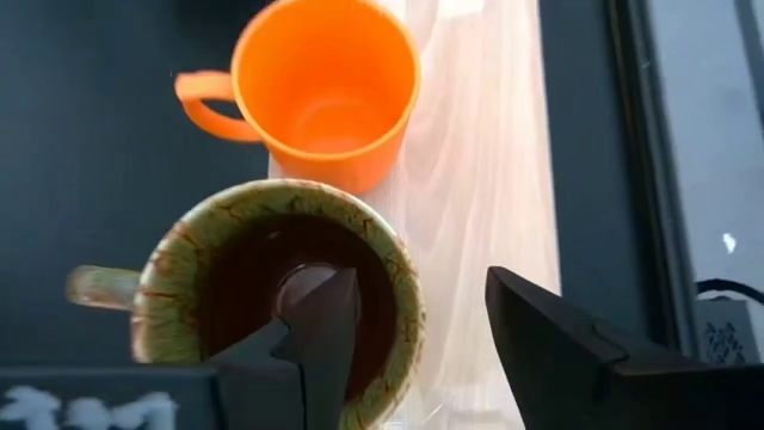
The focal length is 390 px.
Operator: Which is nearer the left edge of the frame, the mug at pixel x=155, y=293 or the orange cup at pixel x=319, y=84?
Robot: the mug
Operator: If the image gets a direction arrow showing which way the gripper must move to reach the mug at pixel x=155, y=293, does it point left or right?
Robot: left
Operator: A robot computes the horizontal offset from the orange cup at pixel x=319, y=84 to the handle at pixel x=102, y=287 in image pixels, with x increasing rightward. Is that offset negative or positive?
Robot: negative
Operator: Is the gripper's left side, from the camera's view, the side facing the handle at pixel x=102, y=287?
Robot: yes
